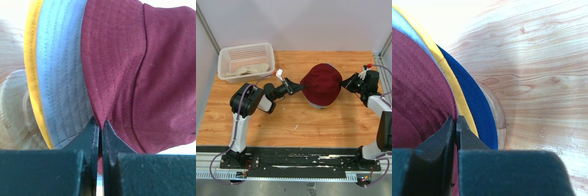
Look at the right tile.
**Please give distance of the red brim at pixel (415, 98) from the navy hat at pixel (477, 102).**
Straight line: 5.7 cm.

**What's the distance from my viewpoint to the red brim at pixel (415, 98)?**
It's 14.9 cm away.

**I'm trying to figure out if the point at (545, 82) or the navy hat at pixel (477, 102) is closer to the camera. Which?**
It's the navy hat at pixel (477, 102).

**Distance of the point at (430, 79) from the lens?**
I'd estimate 14.3 cm.

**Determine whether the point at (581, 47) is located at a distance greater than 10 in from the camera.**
no

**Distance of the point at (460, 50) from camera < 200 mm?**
no

